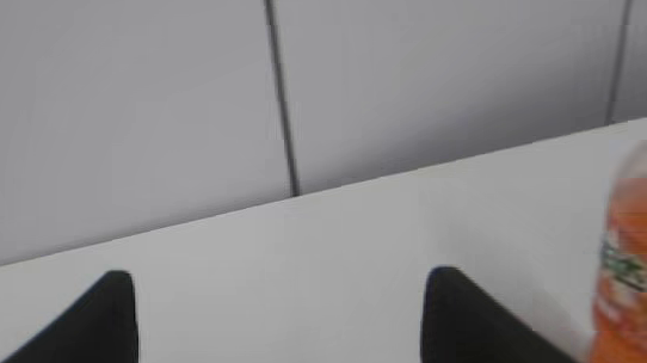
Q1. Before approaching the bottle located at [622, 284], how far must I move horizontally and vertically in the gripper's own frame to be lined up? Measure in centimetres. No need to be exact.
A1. Right: 14cm / down: 6cm

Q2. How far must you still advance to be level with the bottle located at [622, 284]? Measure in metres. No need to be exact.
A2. ~0.10m

